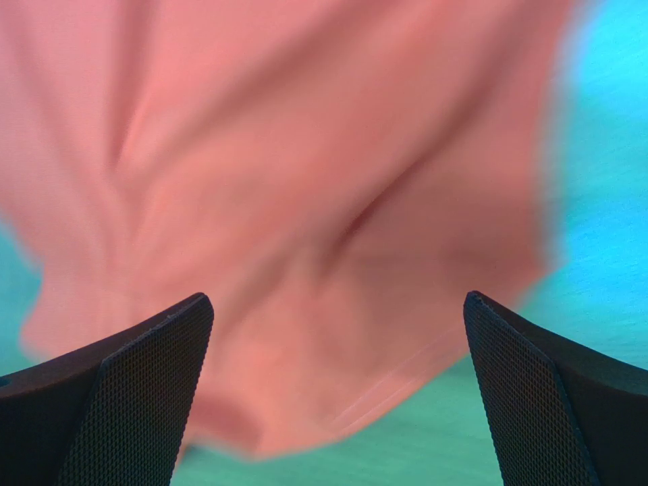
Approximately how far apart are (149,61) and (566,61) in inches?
7.00

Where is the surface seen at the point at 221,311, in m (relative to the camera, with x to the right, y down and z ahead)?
(-0.056, 0.038, 0.246)

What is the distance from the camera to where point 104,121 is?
0.231m

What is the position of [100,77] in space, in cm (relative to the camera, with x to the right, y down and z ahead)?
(-10.9, -8.1, 22.2)

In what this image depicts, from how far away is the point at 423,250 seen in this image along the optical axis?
19.0 centimetres

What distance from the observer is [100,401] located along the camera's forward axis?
88 millimetres

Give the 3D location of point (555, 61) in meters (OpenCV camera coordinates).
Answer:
(0.081, -0.064, 0.149)

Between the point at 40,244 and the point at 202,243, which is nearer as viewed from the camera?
the point at 202,243

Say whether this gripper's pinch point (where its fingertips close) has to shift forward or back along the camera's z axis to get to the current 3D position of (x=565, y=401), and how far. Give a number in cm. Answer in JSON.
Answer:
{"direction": "back", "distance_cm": 7.3}

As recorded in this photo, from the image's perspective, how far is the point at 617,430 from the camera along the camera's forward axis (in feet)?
0.200

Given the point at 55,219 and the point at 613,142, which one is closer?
the point at 613,142

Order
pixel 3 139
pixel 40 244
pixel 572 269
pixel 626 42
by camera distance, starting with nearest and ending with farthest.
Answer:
pixel 626 42, pixel 572 269, pixel 3 139, pixel 40 244

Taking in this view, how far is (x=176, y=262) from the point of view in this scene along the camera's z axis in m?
0.245

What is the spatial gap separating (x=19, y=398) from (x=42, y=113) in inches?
8.86

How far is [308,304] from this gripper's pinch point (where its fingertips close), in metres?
0.075

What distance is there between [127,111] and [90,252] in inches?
3.67

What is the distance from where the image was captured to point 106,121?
0.755 ft

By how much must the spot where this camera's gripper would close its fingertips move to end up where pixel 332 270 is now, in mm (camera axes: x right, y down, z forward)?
(0, -8, 61)

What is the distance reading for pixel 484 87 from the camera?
0.524 ft

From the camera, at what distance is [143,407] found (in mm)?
104

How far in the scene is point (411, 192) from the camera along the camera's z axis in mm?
183

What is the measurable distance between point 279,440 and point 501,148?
0.206 metres

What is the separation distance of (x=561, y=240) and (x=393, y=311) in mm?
79

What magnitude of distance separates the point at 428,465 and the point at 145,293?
18.5 cm

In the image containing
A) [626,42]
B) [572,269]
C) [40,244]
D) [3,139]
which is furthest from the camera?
[40,244]

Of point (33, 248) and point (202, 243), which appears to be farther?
point (33, 248)

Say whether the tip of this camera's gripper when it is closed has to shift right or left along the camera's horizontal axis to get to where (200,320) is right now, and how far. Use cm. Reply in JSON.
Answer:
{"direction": "left", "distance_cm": 4.4}
